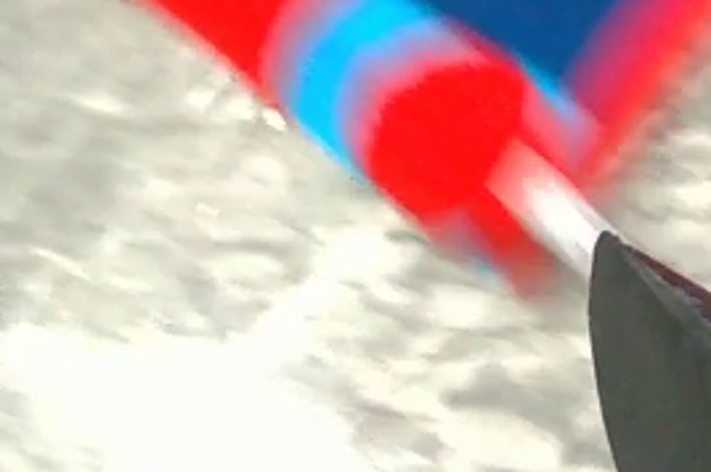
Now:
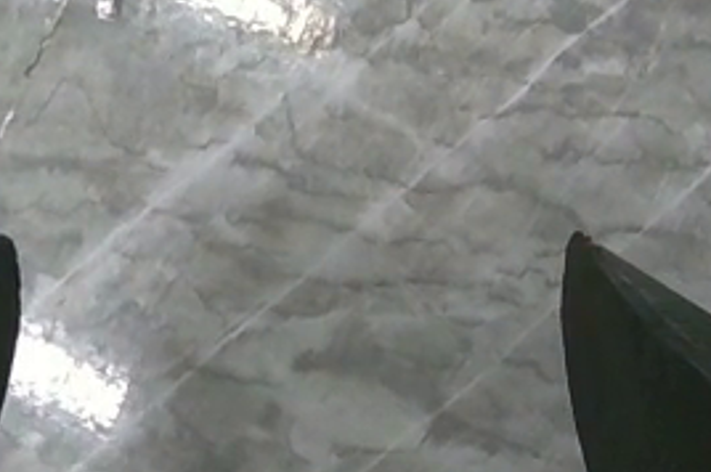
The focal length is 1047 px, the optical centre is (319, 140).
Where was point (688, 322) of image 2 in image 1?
on the gripper
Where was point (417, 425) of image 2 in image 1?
[552, 451]
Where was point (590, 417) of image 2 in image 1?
on the gripper
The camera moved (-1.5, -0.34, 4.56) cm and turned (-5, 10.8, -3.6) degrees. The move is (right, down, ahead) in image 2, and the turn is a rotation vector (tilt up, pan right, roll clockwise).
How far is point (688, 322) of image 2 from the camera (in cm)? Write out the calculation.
In image 1: it moves with the camera, so can't triangulate
Estimated depth ~ 11.0 cm
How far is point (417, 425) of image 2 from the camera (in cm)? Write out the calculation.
In image 1: (552, 451)
Lens distortion: small
With the camera's turn undone = (552, 451) rotated by (5, -10.8, 3.6) degrees = (332, 355)
Disparity in x = 332 - 417 = -85 px
Pixels from centre = 332 - 319 = 13 px
Depth = (focal length * move right - pixels from centre * move ahead) / disparity = (1047 * (-1.5) - 13 * 4.56) / (-85) = (-1570.5 - 59.28) / (-85) = -1629.78 / (-85) = 19.2 cm
